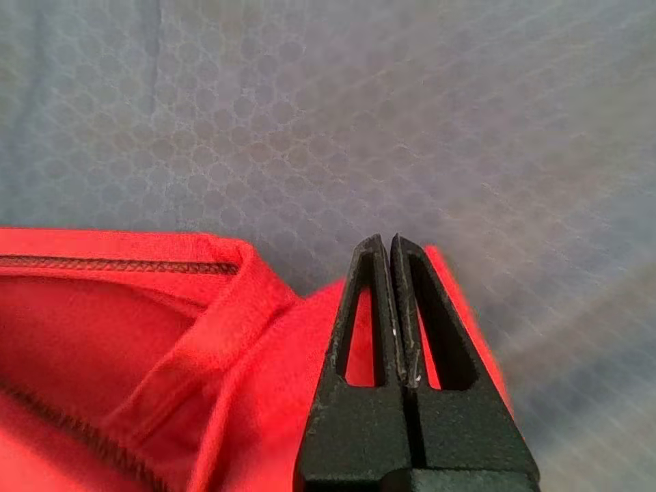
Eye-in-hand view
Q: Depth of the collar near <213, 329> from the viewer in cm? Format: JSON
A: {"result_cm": 12.4}
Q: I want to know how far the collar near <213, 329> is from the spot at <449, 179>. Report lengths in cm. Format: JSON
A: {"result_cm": 8.8}
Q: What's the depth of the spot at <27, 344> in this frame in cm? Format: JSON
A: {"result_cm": 14.1}
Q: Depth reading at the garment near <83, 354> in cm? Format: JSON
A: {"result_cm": 14.0}
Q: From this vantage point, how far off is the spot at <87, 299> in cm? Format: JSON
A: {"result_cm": 13.9}
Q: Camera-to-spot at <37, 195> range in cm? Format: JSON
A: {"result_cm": 15.8}
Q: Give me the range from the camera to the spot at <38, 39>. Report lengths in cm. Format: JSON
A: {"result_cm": 15.7}
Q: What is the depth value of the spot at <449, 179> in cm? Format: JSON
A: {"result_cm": 14.5}
